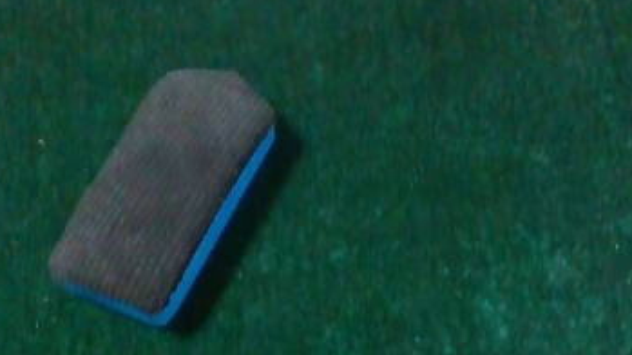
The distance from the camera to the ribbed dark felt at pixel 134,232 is 44.8cm.
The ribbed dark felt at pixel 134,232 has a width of 5.2cm.
